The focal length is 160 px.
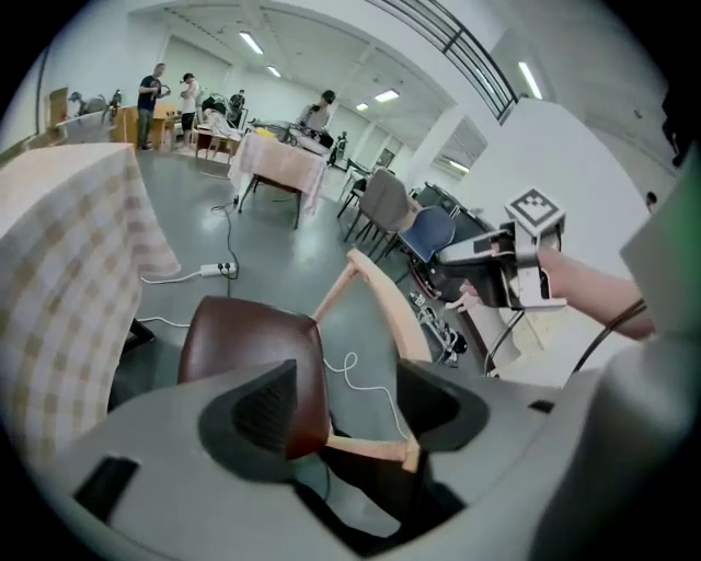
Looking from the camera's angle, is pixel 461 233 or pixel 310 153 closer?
pixel 310 153

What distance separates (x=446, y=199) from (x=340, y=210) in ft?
4.785

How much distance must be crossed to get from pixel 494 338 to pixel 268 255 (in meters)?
2.566

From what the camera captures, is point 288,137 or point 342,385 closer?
point 342,385

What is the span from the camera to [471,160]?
2.959 metres

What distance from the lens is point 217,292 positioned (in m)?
0.758

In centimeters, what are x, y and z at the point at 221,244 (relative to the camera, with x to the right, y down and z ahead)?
(-85.8, -23.6, 95.7)

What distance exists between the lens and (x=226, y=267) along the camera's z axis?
83.7 cm

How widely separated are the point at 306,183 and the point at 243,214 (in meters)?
0.624

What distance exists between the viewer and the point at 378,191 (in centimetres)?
121.6

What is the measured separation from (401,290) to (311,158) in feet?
4.543

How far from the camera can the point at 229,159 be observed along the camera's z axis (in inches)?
69.24

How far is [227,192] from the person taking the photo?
1.336 metres

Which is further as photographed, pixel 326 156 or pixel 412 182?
pixel 412 182

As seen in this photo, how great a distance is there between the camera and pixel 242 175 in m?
1.027

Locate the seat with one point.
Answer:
[246, 340]

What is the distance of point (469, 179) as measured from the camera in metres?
2.168

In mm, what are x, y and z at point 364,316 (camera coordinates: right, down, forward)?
(118, 265, 1168)
